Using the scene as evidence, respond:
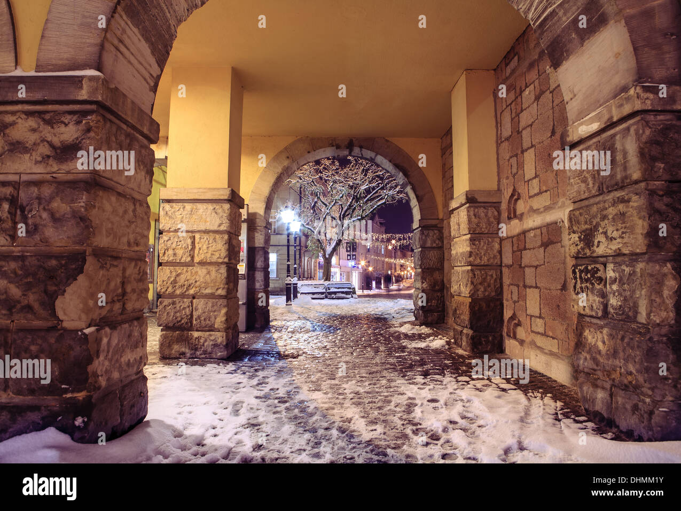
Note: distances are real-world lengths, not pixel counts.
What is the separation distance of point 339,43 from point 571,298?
4099mm

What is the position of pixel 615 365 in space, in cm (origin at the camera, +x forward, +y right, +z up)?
(217, 181, -72)

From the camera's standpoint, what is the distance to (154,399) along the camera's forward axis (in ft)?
9.35

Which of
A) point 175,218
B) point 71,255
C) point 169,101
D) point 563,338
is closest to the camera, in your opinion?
point 71,255

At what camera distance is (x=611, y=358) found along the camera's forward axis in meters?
2.20

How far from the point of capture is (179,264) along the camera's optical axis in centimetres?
448

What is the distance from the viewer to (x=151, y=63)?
2.27m

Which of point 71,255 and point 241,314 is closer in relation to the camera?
point 71,255

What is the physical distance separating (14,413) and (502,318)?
4.92 meters

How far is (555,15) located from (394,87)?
321 centimetres

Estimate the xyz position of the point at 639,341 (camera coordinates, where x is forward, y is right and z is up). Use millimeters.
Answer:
(2018, 1826, -524)

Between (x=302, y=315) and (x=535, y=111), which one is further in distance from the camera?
(x=302, y=315)

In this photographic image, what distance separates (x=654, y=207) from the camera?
2016 mm

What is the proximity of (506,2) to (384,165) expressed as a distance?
14.9ft

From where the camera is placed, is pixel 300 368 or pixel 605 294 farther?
pixel 300 368

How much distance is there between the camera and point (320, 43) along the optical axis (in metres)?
4.35

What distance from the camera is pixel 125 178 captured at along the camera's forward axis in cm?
203

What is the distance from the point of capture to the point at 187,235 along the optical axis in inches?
178

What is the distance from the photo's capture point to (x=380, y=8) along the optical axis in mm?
3759

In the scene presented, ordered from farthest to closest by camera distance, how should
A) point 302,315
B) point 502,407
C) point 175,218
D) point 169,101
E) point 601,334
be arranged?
point 302,315 → point 169,101 → point 175,218 → point 502,407 → point 601,334

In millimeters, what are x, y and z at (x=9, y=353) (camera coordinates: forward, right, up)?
(1741, -1717, -510)

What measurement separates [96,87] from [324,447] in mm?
2437
